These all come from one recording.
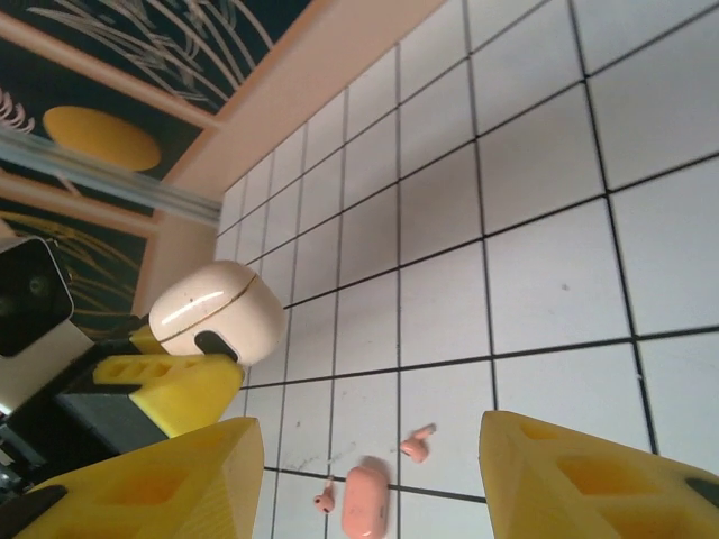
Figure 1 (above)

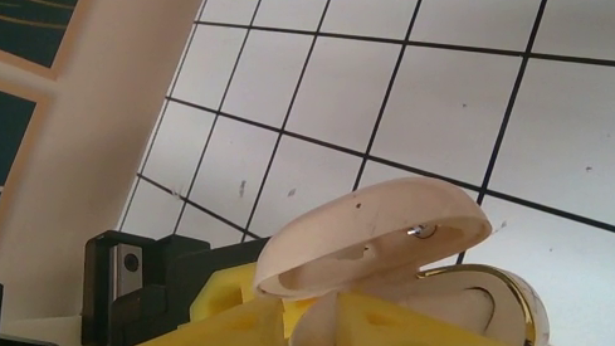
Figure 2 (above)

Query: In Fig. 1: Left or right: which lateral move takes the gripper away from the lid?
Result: right
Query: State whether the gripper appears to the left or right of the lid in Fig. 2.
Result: left
